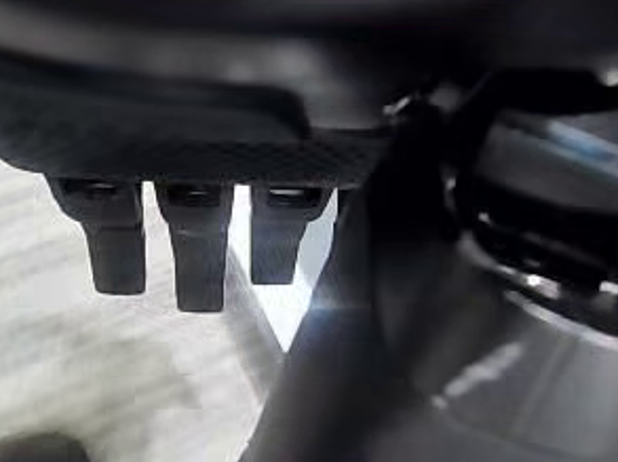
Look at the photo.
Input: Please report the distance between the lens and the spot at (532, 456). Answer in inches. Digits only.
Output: 2.7
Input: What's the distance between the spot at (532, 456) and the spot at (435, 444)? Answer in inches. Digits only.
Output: 0.4
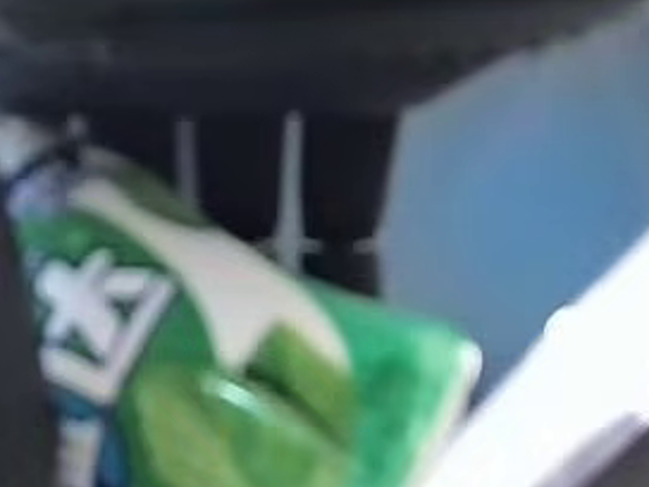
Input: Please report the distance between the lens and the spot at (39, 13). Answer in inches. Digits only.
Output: 2.2
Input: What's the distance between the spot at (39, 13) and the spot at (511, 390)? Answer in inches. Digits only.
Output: 7.2
